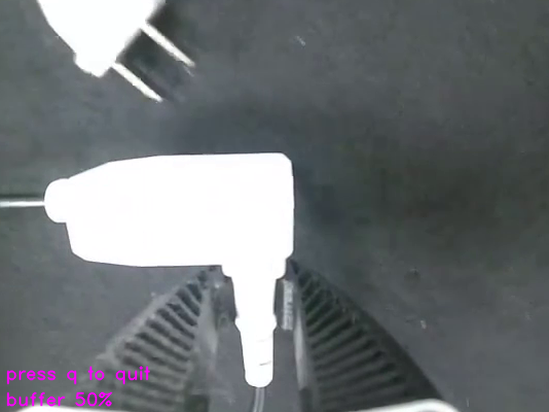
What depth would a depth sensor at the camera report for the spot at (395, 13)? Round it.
11 cm

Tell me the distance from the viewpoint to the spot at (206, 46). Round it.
12 cm

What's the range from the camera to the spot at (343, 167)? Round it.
14 cm

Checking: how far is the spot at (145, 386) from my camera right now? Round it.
9 cm

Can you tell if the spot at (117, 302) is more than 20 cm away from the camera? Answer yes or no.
no

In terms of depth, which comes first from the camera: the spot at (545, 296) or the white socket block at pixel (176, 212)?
the white socket block at pixel (176, 212)

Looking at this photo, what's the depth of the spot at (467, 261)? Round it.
15 cm

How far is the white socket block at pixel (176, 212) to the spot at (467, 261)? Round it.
10 cm

